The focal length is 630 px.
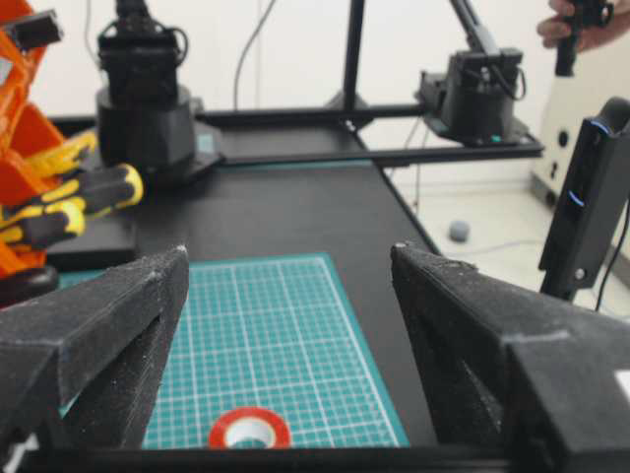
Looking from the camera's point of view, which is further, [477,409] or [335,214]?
[335,214]

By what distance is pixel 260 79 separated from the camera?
2.002 metres

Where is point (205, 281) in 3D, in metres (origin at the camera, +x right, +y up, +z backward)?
(-0.099, -0.050, -0.637)

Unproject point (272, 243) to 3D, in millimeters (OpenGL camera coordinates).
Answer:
(-35, -13, -702)

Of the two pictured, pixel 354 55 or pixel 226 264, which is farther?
pixel 354 55

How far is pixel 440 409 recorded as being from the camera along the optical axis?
0.131 meters

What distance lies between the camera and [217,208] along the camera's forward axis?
2.492 ft

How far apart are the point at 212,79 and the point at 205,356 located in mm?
1538

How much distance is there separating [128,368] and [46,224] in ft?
0.967

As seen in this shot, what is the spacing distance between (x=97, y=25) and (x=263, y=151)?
115.9cm

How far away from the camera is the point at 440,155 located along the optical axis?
2.985 feet

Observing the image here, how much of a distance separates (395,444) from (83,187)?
0.296 meters

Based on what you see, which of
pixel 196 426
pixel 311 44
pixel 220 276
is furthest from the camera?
pixel 311 44

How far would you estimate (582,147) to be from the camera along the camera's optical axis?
1.412 ft

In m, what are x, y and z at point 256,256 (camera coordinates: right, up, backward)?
(-0.051, -0.026, -0.679)

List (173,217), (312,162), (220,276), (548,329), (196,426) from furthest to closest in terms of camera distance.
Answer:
(312,162) > (173,217) > (220,276) > (196,426) > (548,329)

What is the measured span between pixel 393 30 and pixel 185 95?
1304mm

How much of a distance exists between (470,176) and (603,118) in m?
1.965

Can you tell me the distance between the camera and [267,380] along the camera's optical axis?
52.7cm

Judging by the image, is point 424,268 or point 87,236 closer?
point 424,268

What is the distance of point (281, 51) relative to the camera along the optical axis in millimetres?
1964

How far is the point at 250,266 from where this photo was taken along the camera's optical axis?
0.661m

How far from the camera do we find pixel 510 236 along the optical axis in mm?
2079
